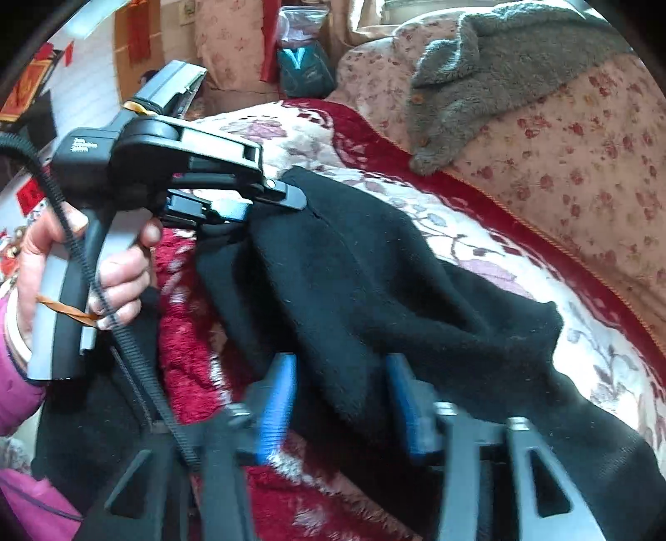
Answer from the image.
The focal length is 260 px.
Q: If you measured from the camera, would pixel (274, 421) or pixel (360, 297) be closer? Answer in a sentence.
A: In the depth comparison of pixel (274, 421) and pixel (360, 297), the closer one is pixel (274, 421).
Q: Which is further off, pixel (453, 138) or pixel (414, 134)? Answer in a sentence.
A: Comparing how far pixel (453, 138) and pixel (414, 134) are from the camera, the farther is pixel (414, 134).
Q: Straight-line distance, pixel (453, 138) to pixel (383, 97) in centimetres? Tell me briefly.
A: Straight-line distance, pixel (453, 138) to pixel (383, 97): 27.7 cm.
